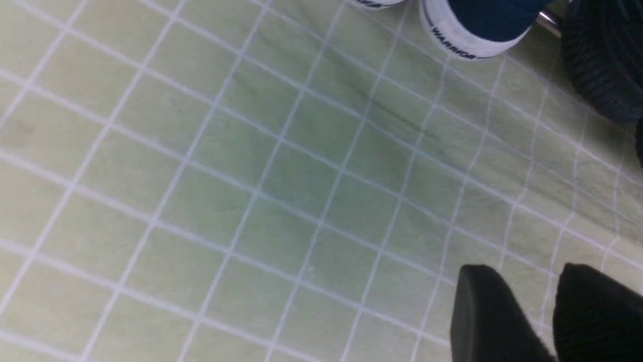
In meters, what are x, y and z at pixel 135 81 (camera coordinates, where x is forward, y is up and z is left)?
(0.330, 0.064, 0.120)

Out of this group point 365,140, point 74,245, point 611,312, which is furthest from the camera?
point 365,140

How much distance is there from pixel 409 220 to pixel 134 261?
191 millimetres

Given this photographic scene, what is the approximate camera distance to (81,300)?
0.288 meters

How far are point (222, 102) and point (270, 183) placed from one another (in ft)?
0.212

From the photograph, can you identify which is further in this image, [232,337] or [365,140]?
[365,140]

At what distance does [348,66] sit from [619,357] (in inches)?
12.84

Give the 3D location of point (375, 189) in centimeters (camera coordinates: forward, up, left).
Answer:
(37.2, -0.6, -4.0)

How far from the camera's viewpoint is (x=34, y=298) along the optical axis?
0.281 metres

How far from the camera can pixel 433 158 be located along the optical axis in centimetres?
39.7

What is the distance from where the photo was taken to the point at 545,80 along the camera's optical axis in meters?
0.465

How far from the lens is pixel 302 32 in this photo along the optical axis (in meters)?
0.385

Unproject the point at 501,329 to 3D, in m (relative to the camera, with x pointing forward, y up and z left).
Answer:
(0.089, -0.026, -0.032)

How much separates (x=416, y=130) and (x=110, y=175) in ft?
0.737

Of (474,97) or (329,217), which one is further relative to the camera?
(474,97)

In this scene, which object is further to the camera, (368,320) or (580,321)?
(368,320)

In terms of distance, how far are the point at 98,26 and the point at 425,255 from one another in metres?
0.273

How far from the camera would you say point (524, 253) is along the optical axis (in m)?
0.405

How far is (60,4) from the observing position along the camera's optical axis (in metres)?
0.326

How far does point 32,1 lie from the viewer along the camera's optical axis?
321mm

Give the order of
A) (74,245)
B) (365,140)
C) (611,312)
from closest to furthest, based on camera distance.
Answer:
1. (611,312)
2. (74,245)
3. (365,140)

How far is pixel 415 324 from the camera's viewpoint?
0.356 metres

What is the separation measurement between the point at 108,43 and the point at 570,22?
1.051 ft
